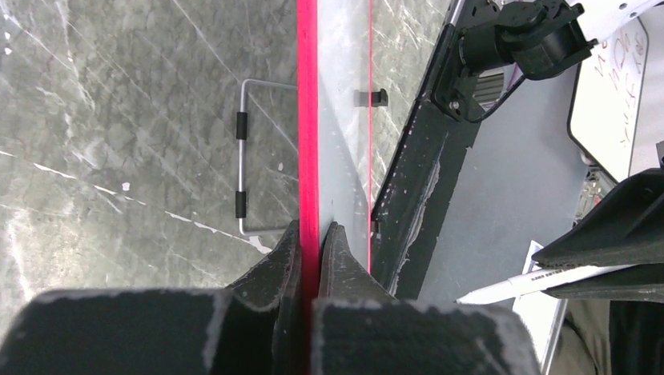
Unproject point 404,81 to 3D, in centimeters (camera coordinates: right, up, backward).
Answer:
(9.5, 13.7, -44.9)

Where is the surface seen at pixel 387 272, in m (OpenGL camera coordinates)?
(0.072, -0.110, -0.448)

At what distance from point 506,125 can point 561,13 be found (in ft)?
0.76

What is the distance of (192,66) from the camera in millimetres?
313

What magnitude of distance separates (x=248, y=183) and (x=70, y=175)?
5.70 inches

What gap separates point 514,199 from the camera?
59.7cm

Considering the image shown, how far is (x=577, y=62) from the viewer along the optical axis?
390 mm

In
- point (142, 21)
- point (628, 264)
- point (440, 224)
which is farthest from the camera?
point (440, 224)

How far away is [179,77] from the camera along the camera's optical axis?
30.8cm

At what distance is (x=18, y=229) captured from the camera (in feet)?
0.84

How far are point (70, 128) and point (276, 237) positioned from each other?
20.3 cm

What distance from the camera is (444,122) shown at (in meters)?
0.49

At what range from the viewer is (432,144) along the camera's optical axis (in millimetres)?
478

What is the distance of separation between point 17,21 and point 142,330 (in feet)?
1.07

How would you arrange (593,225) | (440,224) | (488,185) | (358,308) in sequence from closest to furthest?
(358,308)
(593,225)
(440,224)
(488,185)

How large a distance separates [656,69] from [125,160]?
3.813 ft

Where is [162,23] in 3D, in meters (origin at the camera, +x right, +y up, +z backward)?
(-0.146, 0.142, -0.298)

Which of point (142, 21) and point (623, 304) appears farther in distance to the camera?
point (623, 304)

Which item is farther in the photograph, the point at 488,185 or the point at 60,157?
the point at 488,185

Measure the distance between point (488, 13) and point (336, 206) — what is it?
1.684ft

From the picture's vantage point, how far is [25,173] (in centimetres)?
25.6

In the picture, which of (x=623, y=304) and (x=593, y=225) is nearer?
(x=593, y=225)

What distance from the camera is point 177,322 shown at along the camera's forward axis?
35mm
